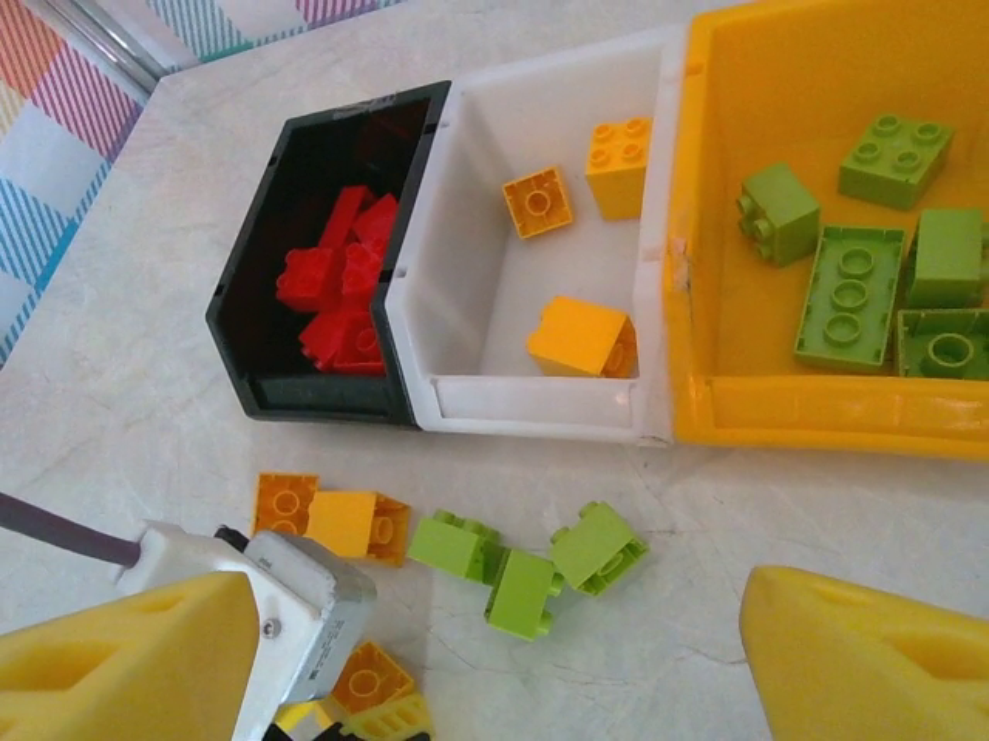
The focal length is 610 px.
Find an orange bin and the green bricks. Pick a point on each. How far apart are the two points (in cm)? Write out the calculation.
Orange bin: pixel (804, 409), depth ~ 21.4 cm
Green bricks: pixel (526, 559), depth ~ 24.6 cm
Gap across the image ~ 11.5 cm
Depth gap = 24.6 - 21.4 = 3.2 cm
Straight-line distance = sqrt(gap across the image**2 + depth gap**2) = sqrt(11.5**2 + 3.2**2) = 11.9 cm
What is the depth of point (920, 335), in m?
0.228
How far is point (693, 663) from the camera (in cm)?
23.3
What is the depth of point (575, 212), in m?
0.344
